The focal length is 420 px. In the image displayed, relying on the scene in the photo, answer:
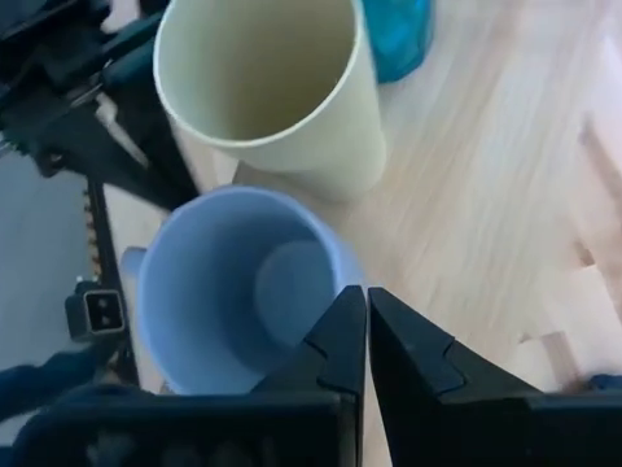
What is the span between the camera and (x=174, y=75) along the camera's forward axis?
0.157m

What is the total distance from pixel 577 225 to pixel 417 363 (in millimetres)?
352

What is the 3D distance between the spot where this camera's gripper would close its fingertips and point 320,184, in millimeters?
110

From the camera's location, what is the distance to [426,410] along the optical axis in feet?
0.211

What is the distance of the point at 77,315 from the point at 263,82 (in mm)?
341

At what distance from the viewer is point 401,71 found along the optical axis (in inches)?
9.88

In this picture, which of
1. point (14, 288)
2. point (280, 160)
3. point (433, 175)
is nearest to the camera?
point (280, 160)

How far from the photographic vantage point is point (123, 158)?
0.195 meters

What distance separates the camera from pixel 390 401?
0.085 metres

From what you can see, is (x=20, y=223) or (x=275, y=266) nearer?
(x=275, y=266)

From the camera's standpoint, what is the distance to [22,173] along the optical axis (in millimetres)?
1646

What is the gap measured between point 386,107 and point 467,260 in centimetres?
10.6

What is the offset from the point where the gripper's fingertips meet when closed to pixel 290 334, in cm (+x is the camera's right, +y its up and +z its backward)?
(-2.7, -3.5, -11.7)

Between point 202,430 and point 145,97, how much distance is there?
19.0 cm

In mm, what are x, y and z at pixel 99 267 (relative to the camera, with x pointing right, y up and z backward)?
(-229, -37, -471)

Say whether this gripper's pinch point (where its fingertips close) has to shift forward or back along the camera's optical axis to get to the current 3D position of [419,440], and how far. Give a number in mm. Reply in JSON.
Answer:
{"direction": "back", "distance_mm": 40}

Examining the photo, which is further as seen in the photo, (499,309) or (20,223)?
(20,223)

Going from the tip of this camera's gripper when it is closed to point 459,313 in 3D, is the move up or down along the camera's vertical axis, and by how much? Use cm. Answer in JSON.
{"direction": "down", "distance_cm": 2.6}

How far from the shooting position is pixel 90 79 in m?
0.186

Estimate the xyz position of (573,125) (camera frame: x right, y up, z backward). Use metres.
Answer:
(0.147, 0.061, -0.227)

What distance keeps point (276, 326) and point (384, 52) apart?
0.528 feet

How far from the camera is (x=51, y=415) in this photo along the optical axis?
0.037 meters

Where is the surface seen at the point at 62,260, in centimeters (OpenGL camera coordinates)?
(-86.6, -9.3, -152.1)

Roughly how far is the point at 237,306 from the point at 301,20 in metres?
0.137

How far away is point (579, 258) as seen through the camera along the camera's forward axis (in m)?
0.344

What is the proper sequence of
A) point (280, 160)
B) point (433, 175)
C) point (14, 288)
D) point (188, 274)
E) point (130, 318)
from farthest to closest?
point (14, 288)
point (130, 318)
point (433, 175)
point (188, 274)
point (280, 160)

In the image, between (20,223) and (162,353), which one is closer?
(162,353)
